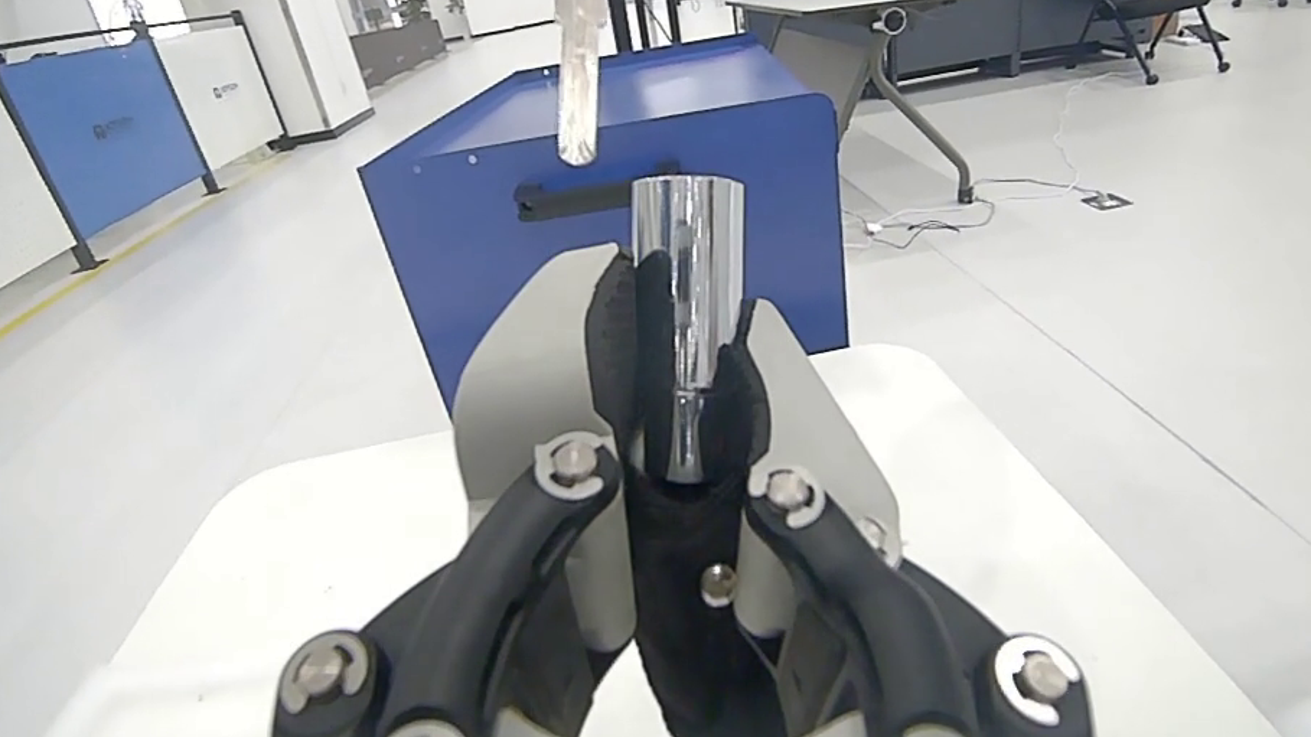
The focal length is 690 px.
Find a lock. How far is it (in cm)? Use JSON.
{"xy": [685, 264], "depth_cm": 11.8}
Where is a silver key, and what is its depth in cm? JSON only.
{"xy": [577, 48], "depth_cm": 13.5}
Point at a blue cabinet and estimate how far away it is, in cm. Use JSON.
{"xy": [457, 222], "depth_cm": 60.4}
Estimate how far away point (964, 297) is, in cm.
197.5
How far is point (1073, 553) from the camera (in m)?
0.379
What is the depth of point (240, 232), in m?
3.831
